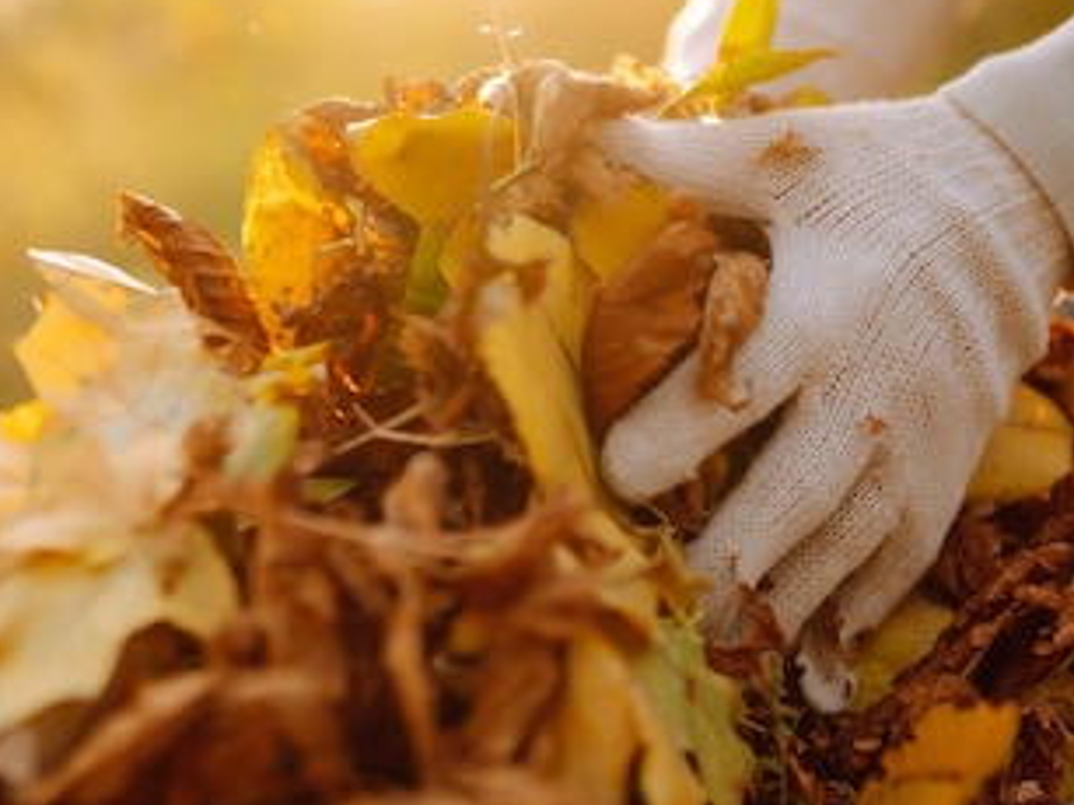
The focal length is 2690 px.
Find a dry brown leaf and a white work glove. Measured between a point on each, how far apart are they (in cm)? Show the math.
Dry brown leaf: at (645, 316), depth ≈ 69.5 cm
White work glove: at (848, 348), depth ≈ 71.8 cm
Gap across the image ≈ 5.7 cm
Depth gap = 71.8 - 69.5 = 2.3 cm
Distance = √(gap across the image² + depth gap²) = √(5.7² + 2.3²) = 6.1 cm
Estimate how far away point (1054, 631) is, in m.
0.719
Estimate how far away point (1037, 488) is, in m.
0.773
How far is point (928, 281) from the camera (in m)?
0.728
